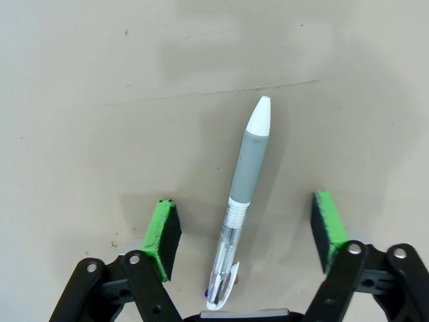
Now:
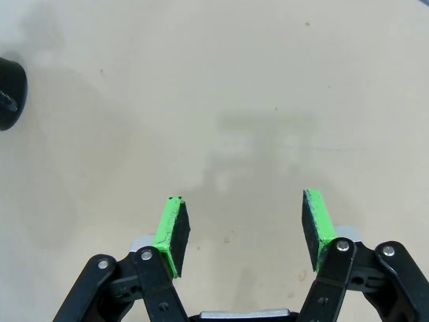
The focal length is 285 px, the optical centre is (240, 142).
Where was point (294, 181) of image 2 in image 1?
[191, 158]
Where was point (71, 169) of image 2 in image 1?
out of view
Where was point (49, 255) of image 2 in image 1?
out of view
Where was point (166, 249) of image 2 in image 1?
on the gripper
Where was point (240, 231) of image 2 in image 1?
[132, 233]
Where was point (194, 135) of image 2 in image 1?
[27, 111]
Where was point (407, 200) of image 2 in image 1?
[408, 165]
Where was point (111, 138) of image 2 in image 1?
out of view
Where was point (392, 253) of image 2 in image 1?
on the gripper
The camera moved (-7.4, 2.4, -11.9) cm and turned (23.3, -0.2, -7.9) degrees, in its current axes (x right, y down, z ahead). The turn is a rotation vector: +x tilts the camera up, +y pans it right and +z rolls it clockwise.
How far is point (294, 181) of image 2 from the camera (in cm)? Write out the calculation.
Match in image 1: (191, 158)
Lens distortion: small
Without the rotation = (191, 158) rotated by (-23.3, 0.2, 7.9) degrees = (176, 276)
Parallax in x = 176 - 294 = -118 px
Pixels from centre = 176 - 240 = -64 px
Depth = (focal length × move right - pixels from centre × move ahead) / parallax = (285 × (-7.4) - (-64) × (-11.9)) / (-118) = (-2109 - 761.6) / (-118) = -2870.6 / (-118) = 24.3 cm
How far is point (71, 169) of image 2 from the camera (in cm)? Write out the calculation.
Match in image 1: out of view, so can't triangulate
Depth ≈ 24.0 cm
